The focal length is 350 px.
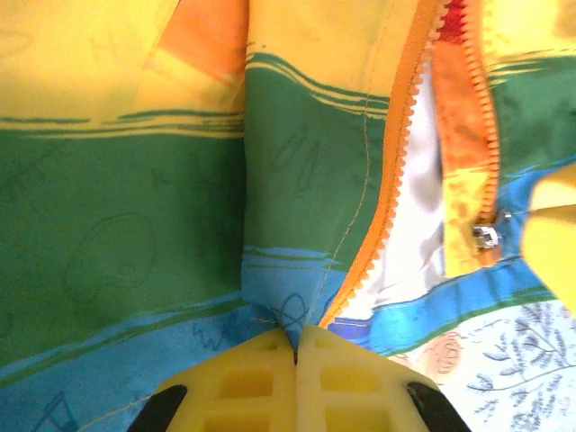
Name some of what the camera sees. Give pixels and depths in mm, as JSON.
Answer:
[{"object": "orange zipper teeth", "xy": [389, 189], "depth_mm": 109}, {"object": "metal zipper slider", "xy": [486, 237], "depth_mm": 169}]

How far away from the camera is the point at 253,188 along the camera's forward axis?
0.323 ft

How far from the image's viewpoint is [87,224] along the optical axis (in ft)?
0.281

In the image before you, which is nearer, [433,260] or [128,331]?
[128,331]

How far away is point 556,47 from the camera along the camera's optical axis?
0.581ft

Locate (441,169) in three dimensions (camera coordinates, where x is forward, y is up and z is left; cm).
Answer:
(15.1, 2.0, -6.5)

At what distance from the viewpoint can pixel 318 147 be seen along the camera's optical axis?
99 mm

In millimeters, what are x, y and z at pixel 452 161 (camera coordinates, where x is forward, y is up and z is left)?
(153, 24, -71)

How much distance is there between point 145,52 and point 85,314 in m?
0.069

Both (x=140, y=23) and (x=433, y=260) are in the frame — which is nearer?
(x=140, y=23)

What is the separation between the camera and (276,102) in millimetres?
96

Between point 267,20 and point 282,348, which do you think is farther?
point 267,20

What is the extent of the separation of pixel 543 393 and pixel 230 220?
233 mm

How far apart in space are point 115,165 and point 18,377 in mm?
54

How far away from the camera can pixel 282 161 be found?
0.312 ft

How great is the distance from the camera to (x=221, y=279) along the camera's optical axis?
0.106 meters

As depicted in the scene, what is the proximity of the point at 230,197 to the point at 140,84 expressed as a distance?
0.039 metres

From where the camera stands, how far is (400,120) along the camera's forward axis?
0.111 metres
